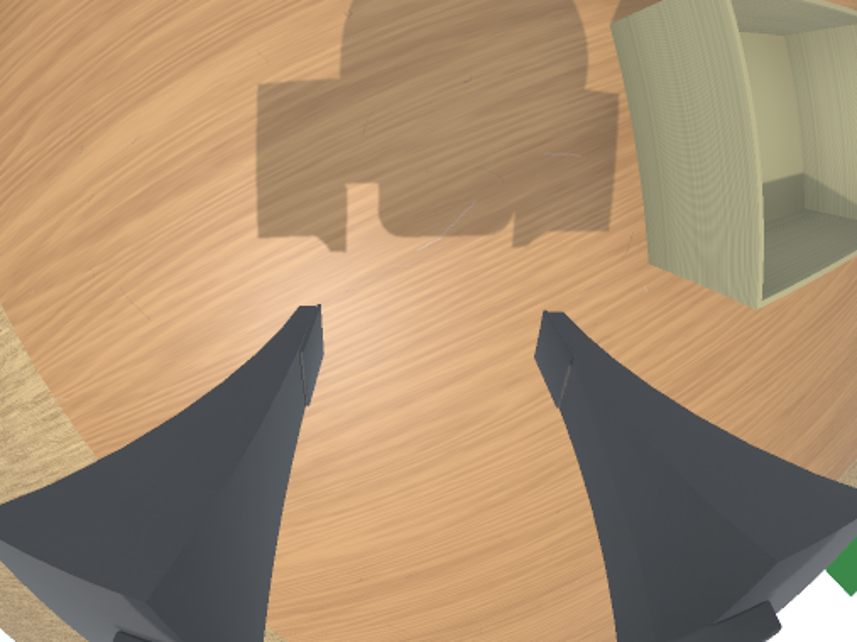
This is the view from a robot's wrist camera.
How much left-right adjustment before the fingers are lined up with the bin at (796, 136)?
23 centimeters right.
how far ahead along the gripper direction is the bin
About 9 centimeters.
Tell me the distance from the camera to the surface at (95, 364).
About 17 centimeters.
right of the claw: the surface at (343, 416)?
No.
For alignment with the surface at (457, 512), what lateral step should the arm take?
2 centimeters right.
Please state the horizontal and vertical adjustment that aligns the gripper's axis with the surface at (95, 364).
16 centimeters left, 4 centimeters down.
